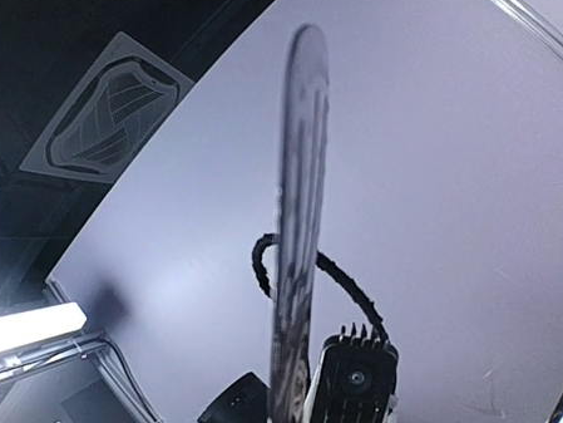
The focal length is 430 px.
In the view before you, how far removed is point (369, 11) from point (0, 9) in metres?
1.848

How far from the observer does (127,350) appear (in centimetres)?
78.1

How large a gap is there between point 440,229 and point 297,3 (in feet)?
1.560

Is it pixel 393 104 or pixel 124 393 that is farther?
pixel 124 393

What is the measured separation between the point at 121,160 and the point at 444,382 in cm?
253.9

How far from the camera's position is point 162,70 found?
241.2 cm

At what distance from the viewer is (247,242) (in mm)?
724

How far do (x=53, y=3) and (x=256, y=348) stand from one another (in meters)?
2.001

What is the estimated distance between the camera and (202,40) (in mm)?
2671

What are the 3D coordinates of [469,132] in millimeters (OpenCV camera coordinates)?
(303, -127, 632)

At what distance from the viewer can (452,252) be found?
632 millimetres

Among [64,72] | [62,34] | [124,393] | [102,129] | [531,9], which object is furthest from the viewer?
[102,129]

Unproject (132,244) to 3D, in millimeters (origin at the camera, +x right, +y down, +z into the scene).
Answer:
(-289, 63, 789)

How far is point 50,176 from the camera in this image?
2.362m

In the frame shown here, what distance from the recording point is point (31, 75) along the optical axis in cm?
194.6

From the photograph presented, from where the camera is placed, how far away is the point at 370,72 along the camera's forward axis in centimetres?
68.2

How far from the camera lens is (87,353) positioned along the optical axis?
2.385ft

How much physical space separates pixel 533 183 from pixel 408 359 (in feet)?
1.145

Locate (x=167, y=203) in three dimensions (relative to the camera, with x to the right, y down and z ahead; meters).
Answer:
(-0.212, -0.014, 0.772)

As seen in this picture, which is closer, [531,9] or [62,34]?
[531,9]

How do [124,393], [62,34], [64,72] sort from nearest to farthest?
[124,393] → [62,34] → [64,72]

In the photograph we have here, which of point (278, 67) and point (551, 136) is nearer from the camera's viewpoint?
point (551, 136)

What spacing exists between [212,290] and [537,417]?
0.613 metres
